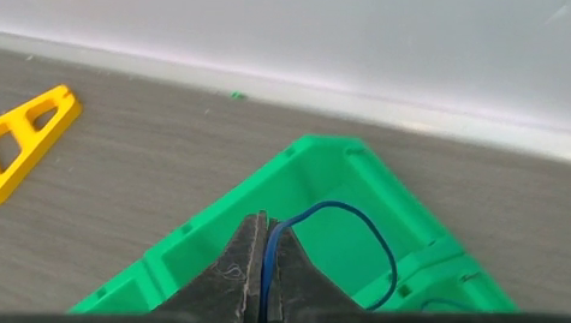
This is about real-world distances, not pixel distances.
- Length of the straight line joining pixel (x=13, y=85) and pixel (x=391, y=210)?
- 45.4 centimeters
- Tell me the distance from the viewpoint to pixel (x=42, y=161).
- 51.9 centimeters
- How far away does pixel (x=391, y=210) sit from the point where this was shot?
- 36.5 centimeters
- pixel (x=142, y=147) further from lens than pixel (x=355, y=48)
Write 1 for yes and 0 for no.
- 1
